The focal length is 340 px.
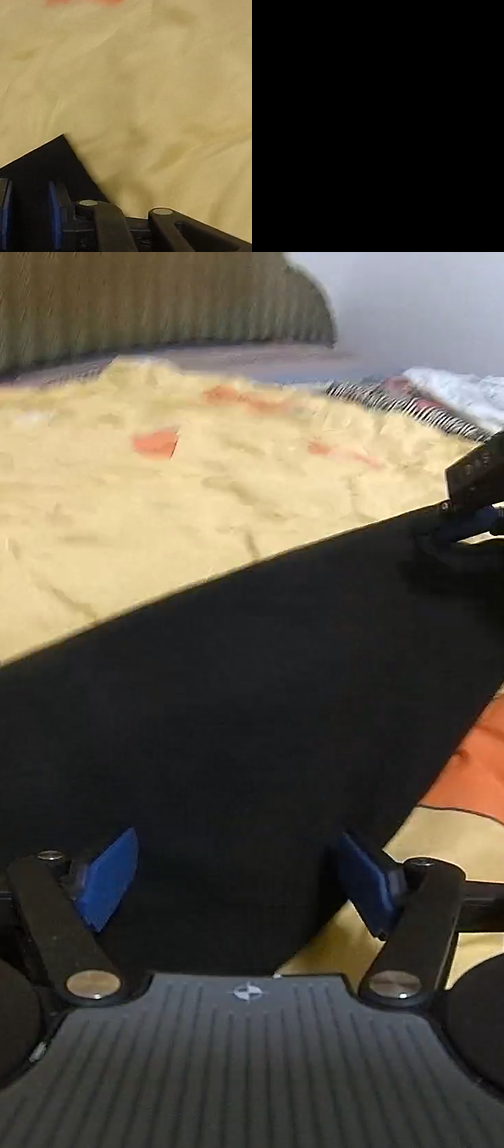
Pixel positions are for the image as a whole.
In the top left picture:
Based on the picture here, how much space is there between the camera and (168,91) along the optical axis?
19.7cm

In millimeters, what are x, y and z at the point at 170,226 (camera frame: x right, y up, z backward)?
(13, -26, -87)

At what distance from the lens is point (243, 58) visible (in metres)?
0.209

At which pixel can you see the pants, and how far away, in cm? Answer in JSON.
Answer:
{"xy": [58, 162], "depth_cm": 14.9}

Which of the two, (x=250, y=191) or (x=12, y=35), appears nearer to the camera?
(x=250, y=191)

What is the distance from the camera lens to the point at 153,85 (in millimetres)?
201

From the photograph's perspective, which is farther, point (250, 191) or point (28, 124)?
point (28, 124)

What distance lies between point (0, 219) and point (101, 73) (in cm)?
13.8

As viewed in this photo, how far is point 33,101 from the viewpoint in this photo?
205mm

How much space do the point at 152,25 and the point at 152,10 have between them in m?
0.025

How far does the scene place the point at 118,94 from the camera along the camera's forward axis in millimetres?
201

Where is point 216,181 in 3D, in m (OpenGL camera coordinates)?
(0.045, -0.026, -0.162)

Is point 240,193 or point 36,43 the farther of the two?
point 36,43

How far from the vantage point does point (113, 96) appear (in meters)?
0.200

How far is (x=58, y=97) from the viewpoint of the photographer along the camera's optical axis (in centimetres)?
20.5

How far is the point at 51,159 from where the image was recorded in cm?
15.0

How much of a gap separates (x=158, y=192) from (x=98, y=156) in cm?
3.8
